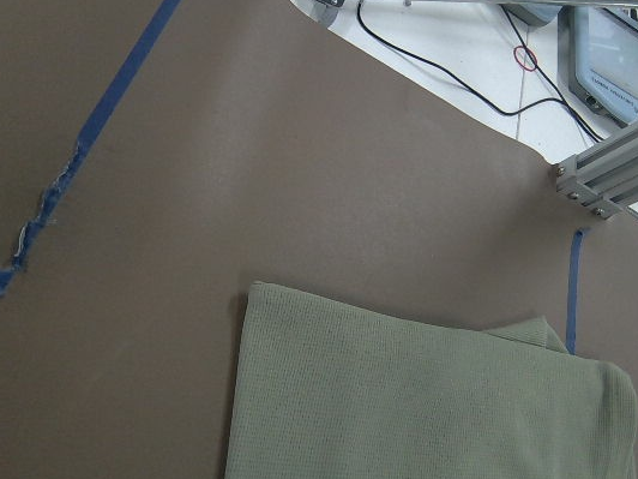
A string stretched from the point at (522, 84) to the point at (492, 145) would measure 29.1 centimetres.
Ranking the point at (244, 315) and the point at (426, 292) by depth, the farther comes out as the point at (426, 292).
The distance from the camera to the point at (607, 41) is 82.7 centimetres.
